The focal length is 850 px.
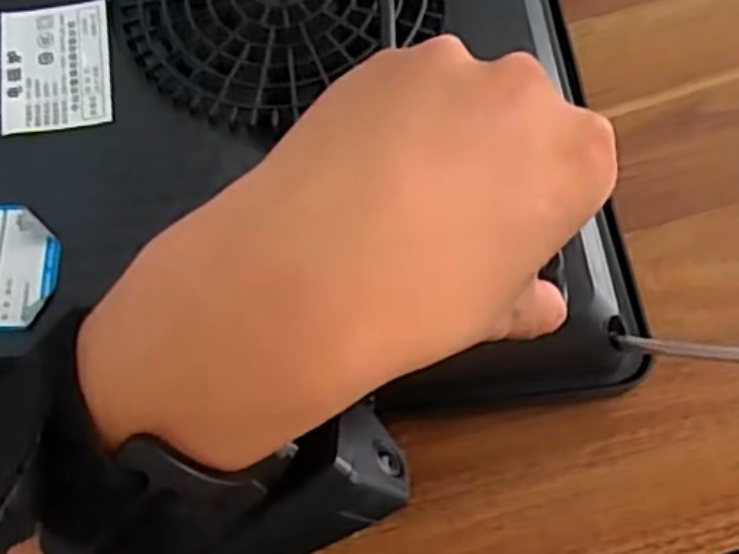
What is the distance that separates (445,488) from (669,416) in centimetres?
8.6

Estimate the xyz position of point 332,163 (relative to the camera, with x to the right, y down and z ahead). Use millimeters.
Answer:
(-8, -25, 184)

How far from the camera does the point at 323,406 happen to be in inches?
6.73

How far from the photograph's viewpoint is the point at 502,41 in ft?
1.071

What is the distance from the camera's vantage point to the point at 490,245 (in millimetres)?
189

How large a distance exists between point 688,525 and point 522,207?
164 millimetres

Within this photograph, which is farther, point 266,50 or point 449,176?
point 266,50

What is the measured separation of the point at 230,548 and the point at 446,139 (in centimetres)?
11.5

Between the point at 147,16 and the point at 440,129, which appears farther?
the point at 147,16

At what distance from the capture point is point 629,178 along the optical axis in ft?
1.155

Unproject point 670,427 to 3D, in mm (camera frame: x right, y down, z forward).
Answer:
(109, 55, 312)

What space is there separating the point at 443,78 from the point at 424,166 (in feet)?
0.099

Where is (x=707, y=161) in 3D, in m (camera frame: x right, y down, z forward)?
(0.139, -0.048, 0.357)

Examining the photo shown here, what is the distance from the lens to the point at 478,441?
31.1cm

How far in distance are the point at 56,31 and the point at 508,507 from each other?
0.243 metres

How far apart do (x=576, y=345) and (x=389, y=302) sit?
0.141 metres

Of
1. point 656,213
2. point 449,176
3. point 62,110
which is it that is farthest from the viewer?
point 656,213

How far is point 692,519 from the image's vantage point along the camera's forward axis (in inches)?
11.76

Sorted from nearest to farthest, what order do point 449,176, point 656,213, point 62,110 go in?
point 449,176, point 62,110, point 656,213

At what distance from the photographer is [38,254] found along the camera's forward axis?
28.1 centimetres

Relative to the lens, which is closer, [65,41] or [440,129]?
[440,129]

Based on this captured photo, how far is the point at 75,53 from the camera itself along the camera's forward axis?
1.031ft

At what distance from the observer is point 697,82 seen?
14.69 inches
